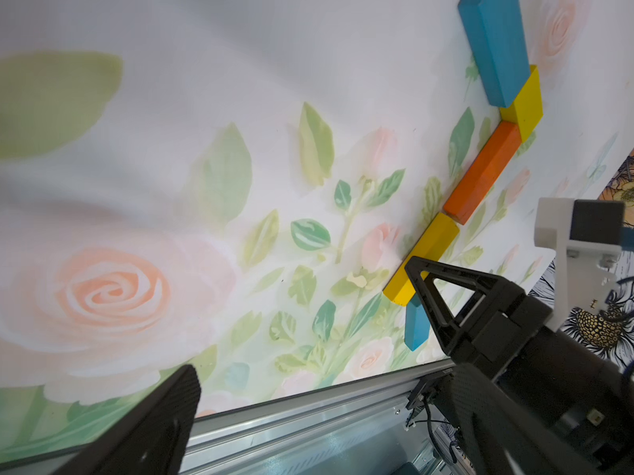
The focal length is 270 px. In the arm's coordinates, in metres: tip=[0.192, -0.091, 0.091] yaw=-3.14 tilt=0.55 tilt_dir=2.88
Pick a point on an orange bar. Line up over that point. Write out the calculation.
Orange bar: pixel (483, 176)
Where the gripper would land: (257, 248)
Error right in the picture ≈ 0.199 m
Error up in the picture ≈ 0.000 m
Picture right, in the arm's axes = (cos(yaw), sin(yaw)) = (cos(-3.14), sin(-3.14)) = (-1.000, -0.002)
Picture up, in the arm's axes = (-sin(yaw), cos(yaw)) = (0.002, -1.000)
Move = error right · picture right + error up · picture up = 0.199 · (-1.000, -0.002) + 0.000 · (0.002, -1.000) = (-0.199, 0.000) m
New position = tip + move = (0.192, -0.091) + (-0.199, 0.000) = (-0.007, -0.091) m
Length of the move = √((-0.199)² + 0.000²) = 0.199 m
Lined up before moving (within 0.02 m)? 0.199 ≥ 0.02, so no
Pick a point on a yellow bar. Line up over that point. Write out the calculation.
Yellow bar: pixel (435, 238)
Where the gripper would land: (257, 248)
Error right in the picture ≈ 0.153 m
Error up in the picture ≈ -0.045 m (as if seen from straight overhead; perspective puts the point's pixel above the landing spot)
Picture right, in the arm's axes = (cos(yaw), sin(yaw)) = (cos(-3.14), sin(-3.14)) = (-1.000, -0.002)
Picture up, in the arm's axes = (-sin(yaw), cos(yaw)) = (0.002, -1.000)
Move = error right · picture right + error up · picture up = 0.153 · (-1.000, -0.002) + (-0.045) · (0.002, -1.000) = (-0.153, 0.045) m
New position = tip + move = (0.192, -0.091) + (-0.153, 0.045) = (0.039, -0.046) m
Length of the move = √((-0.153)² + 0.045²) = 0.159 m
Lined up before moving (within 0.02 m)? 0.159 ≥ 0.02, so no
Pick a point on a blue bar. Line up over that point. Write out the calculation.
Blue bar: pixel (415, 325)
Where the gripper would land: (257, 248)
Error right in the picture ≈ 0.153 m
Error up in the picture ≈ -0.157 m
Picture right, in the arm's axes = (cos(yaw), sin(yaw)) = (cos(-3.14), sin(-3.14)) = (-1.000, -0.002)
Picture up, in the arm's axes = (-sin(yaw), cos(yaw)) = (0.002, -1.000)
Move = error right · picture right + error up · picture up = 0.153 · (-1.000, -0.002) + (-0.157) · (0.002, -1.000) = (-0.153, 0.157) m
New position = tip + move = (0.192, -0.091) + (-0.153, 0.157) = (0.039, 0.066) m
Length of the move = √((-0.153)² + 0.157²) = 0.219 m
Lined up before moving (within 0.02 m)? 0.219 ≥ 0.02, so no
